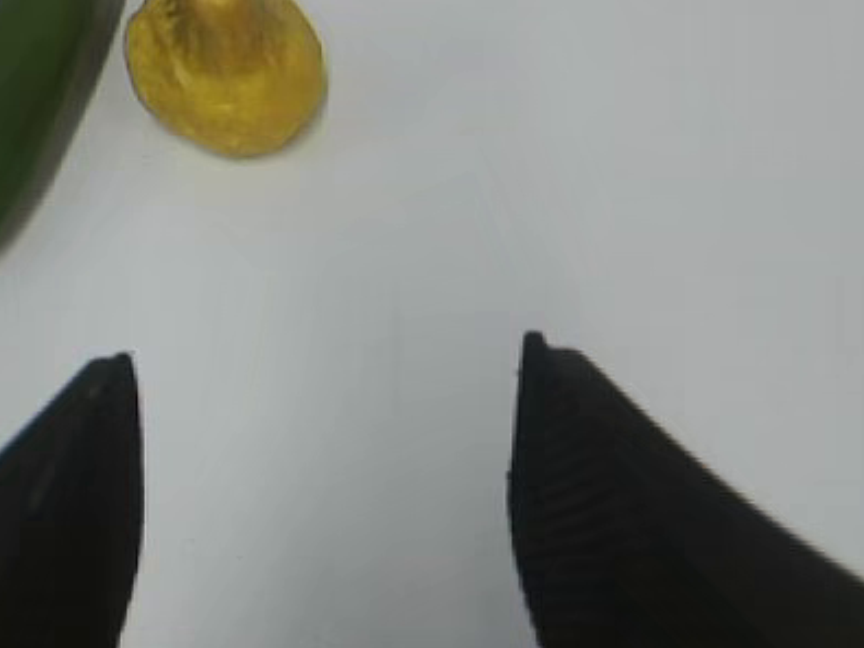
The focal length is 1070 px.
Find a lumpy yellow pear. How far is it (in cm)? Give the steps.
Position in the image: (226, 60)
Edges: (151, 111), (299, 9)
Apparent span = sqrt((299 - 151)**2 + (111 - 9)**2) = 180 px
Physical span ~ 6.5 cm
Depth = focal length * physical span / apparent span = 1070 * 6.5 / 180 = 38.6 cm
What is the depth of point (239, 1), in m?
0.34
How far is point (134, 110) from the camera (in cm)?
42.4
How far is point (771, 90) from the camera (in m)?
0.43
